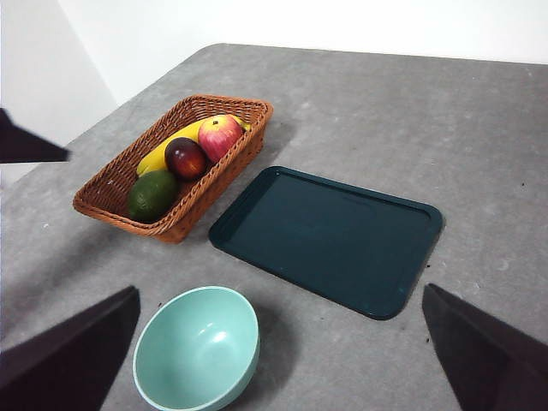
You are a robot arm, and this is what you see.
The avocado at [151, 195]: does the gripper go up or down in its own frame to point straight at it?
Down.
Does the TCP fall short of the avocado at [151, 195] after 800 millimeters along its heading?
No.
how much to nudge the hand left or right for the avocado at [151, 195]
178 millimeters to the left.
